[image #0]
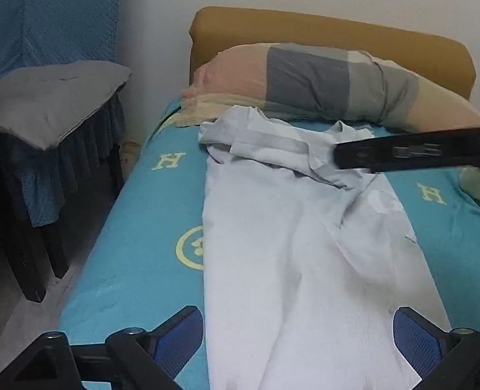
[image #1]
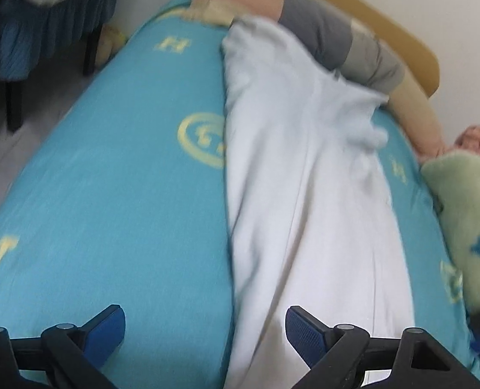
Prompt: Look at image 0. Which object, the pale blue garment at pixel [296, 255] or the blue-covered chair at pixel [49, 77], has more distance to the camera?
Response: the blue-covered chair

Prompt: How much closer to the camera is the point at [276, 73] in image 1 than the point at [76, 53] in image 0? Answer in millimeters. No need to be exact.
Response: 522 millimeters

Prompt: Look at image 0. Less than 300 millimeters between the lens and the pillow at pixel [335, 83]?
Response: no

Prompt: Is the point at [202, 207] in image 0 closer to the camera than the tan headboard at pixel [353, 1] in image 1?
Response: yes

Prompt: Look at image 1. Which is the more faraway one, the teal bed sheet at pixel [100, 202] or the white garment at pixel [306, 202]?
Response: the white garment

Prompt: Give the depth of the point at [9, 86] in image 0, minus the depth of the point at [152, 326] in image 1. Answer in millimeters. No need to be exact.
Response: 585 millimeters

